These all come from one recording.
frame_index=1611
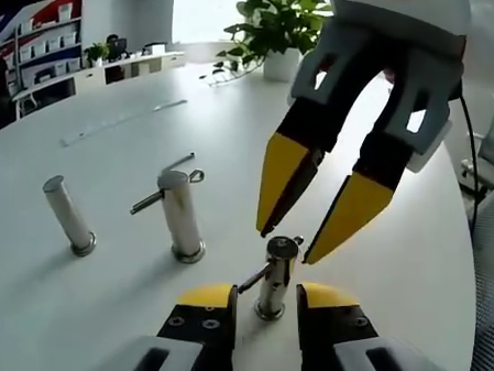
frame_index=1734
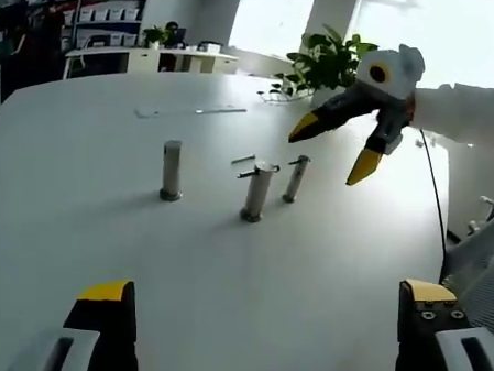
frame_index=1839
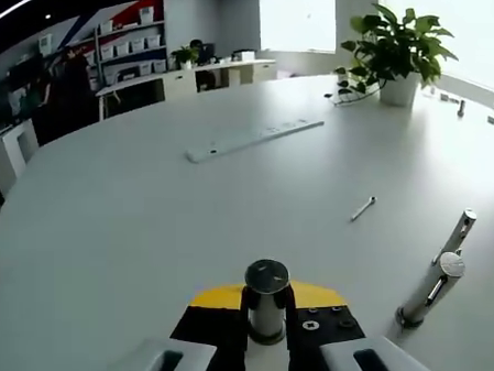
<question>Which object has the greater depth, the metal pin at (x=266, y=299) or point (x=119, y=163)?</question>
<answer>Point (x=119, y=163).</answer>
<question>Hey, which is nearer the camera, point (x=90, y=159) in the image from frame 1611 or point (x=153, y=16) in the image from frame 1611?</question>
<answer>Point (x=90, y=159) in the image from frame 1611.</answer>
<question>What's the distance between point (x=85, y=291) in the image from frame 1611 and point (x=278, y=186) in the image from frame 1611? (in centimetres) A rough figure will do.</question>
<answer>15 cm.</answer>
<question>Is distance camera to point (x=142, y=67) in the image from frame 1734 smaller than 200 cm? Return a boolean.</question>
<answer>False</answer>
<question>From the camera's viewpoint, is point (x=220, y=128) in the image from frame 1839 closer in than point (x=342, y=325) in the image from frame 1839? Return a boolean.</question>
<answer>False</answer>
